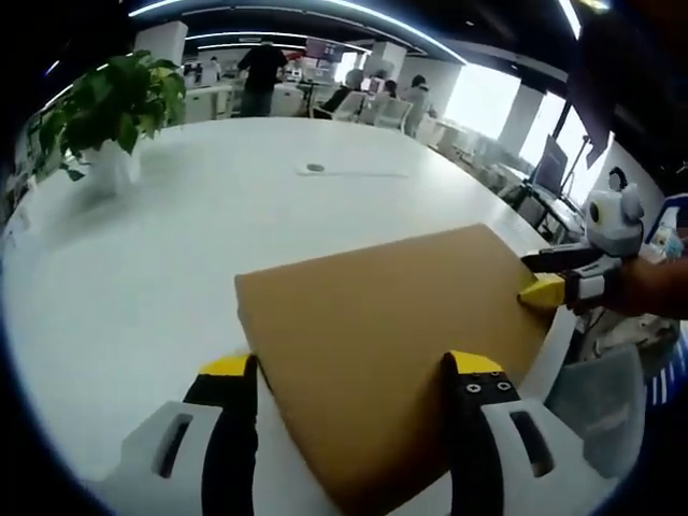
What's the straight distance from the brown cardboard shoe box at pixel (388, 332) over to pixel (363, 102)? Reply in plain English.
The real-world distance between the brown cardboard shoe box at pixel (388, 332) and pixel (363, 102) is approximately 3.973 m.
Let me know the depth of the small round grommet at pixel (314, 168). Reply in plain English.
The z-distance from the camera to the small round grommet at pixel (314, 168) is 0.477 m.
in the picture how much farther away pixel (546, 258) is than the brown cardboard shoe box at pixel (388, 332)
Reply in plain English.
The depth of pixel (546, 258) exceeds that of the brown cardboard shoe box at pixel (388, 332) by 0.091 m.
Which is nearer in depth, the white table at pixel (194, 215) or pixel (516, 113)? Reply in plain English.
Between the white table at pixel (194, 215) and pixel (516, 113), the one that comes first in depth is the white table at pixel (194, 215).
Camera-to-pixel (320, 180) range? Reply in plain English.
In this image, the depth of pixel (320, 180) is roughly 0.441 m.
